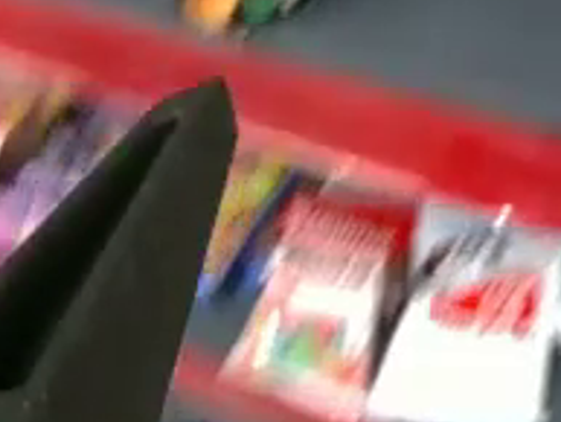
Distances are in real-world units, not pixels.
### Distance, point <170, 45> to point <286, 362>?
Point <170, 45> and point <286, 362> sit about 42.2 cm from each other.

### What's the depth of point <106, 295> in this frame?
The distance between the lens and point <106, 295> is 9.4 cm.

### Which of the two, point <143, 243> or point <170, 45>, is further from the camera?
Of point <143, 243> and point <170, 45>, the one sitting further away is point <170, 45>.

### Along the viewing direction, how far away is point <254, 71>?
From the lens, point <254, 71> is about 41.2 cm away.

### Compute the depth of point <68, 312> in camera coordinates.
From the viewpoint of this photo, point <68, 312> is 9.4 cm away.

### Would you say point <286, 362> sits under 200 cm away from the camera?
Yes

